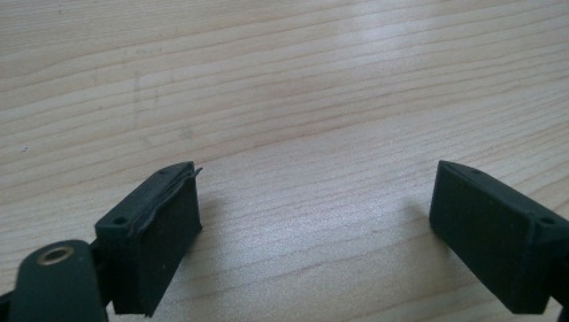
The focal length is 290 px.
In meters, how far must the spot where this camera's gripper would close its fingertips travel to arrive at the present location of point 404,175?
0.04

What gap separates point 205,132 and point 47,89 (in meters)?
0.08

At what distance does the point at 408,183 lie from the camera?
0.368 ft

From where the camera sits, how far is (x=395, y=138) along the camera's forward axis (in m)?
0.12

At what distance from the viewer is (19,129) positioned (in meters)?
0.12

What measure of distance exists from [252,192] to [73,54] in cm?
11.9

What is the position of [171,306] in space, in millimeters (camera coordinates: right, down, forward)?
(-36, 47, 93)

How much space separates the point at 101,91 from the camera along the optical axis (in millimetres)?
133

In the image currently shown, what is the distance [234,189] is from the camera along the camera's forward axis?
0.366 ft

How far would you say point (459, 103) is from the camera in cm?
12.8

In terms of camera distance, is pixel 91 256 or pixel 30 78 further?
pixel 30 78

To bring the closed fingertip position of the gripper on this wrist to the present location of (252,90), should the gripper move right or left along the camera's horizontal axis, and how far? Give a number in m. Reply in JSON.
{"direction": "left", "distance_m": 0.024}

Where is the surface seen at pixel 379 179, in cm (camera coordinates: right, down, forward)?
(3.7, 0.7, 11.3)

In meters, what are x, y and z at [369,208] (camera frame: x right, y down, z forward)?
(0.032, 0.018, 0.108)

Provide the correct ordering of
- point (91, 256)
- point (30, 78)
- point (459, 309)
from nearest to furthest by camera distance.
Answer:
point (91, 256) < point (459, 309) < point (30, 78)

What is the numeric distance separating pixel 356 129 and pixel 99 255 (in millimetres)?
99

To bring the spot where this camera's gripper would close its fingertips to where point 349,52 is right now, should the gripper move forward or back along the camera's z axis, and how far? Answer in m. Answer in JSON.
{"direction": "forward", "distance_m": 0.030}

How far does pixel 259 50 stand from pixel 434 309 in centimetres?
12.9

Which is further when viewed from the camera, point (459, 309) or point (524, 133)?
point (524, 133)

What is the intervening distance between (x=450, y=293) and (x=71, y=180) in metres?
0.14

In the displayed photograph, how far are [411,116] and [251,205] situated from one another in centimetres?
7.8

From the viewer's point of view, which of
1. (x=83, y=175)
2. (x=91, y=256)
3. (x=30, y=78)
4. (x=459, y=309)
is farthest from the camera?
(x=30, y=78)

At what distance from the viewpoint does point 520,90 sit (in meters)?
0.13

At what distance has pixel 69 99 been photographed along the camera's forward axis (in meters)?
0.13

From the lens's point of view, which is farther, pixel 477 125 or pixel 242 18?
pixel 242 18

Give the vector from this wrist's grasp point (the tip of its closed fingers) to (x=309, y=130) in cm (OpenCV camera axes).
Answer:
(0.0, -1.9, 1.0)

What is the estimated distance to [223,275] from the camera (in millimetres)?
98
